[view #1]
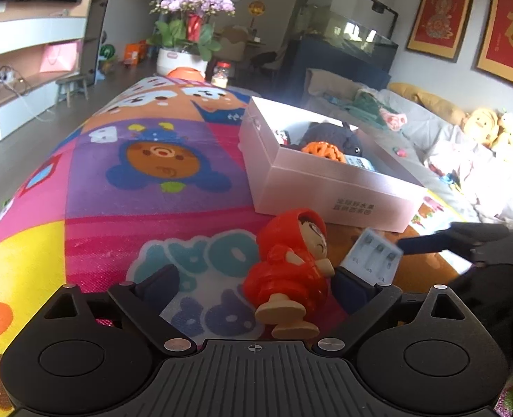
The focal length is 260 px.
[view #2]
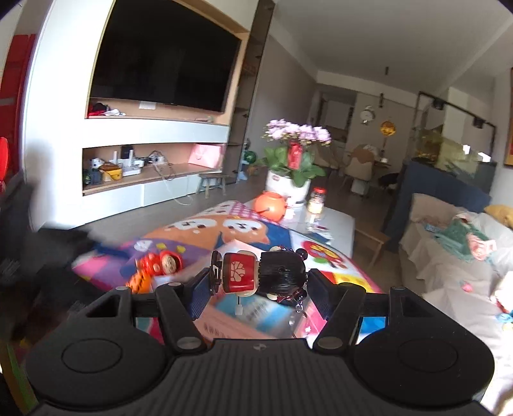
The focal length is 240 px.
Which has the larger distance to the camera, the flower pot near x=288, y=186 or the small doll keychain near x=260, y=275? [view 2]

the flower pot

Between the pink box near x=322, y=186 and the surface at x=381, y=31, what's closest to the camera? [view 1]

the pink box near x=322, y=186

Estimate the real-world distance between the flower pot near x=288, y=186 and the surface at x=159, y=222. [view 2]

around 1.037 m

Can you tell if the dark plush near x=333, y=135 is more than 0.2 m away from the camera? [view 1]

yes

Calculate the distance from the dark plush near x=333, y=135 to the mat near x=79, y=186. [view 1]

around 0.313 m

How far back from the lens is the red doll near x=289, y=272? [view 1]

around 0.124 m

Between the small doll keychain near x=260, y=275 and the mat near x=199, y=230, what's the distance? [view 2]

around 0.496 m

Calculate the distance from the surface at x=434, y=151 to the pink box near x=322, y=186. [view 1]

around 1.219 m

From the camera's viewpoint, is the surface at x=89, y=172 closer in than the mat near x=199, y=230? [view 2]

no

